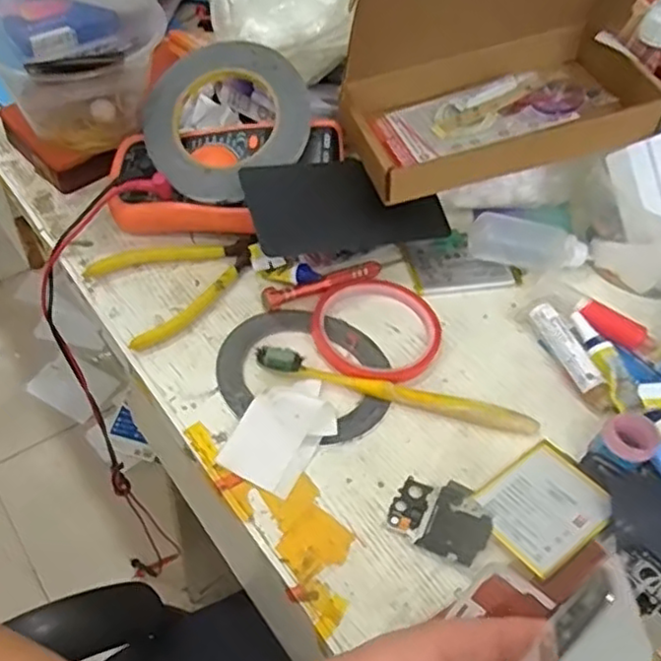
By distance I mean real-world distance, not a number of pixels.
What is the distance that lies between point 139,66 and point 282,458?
1.081 feet

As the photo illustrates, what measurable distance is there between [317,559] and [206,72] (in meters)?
0.368

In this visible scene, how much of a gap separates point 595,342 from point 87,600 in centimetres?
41.3

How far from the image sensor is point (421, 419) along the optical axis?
45.7cm

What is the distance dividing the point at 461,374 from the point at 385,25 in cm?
24.2

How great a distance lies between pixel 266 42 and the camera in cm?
53.9

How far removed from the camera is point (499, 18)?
533 millimetres

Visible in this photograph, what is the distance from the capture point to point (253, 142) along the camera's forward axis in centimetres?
52.7

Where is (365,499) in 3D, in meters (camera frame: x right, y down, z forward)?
(0.021, 0.106, 0.415)

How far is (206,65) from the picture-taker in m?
0.526

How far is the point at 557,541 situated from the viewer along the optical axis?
0.404 metres

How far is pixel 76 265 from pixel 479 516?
13.78 inches

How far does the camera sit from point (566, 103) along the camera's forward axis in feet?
1.763

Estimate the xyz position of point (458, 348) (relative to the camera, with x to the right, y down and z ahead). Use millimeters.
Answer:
(90, 14, 501)

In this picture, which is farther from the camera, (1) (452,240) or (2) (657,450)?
(1) (452,240)

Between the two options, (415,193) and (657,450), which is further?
(415,193)

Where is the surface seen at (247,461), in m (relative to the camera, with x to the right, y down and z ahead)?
(-0.053, 0.083, 0.415)

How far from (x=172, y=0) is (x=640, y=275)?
54.9 centimetres

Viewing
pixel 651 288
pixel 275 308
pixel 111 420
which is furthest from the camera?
pixel 111 420

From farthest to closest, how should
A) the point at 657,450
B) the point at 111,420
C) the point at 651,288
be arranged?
1. the point at 111,420
2. the point at 651,288
3. the point at 657,450

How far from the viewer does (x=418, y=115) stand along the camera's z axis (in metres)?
0.559

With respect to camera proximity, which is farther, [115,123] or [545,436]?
[115,123]

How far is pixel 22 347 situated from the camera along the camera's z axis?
140.6 centimetres
